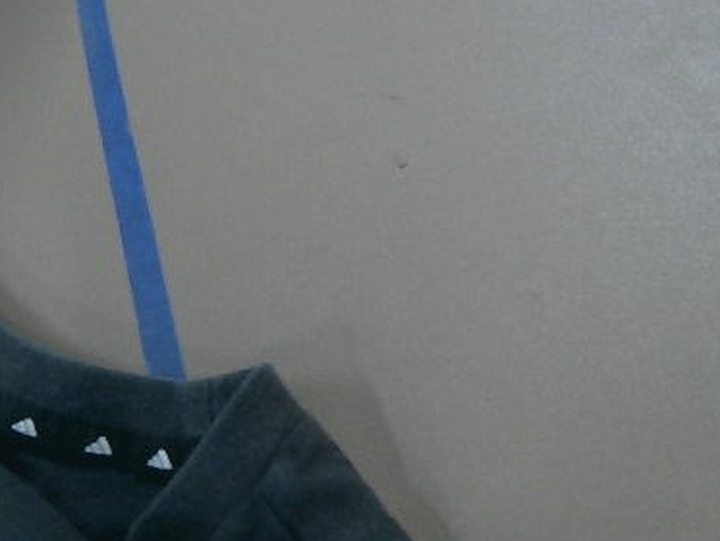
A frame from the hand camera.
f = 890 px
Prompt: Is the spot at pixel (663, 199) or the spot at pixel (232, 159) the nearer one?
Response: spot at pixel (663, 199)

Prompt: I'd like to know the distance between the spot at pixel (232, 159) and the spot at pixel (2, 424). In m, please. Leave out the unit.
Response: 0.090

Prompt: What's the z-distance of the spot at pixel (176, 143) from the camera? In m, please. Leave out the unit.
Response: 0.254

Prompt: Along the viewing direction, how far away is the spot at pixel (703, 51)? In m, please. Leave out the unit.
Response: 0.209

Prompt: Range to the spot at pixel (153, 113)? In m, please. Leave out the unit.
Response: 0.263

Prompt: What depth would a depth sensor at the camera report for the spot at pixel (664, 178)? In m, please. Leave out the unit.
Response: 0.198

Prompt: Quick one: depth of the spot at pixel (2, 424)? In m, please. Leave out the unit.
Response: 0.226

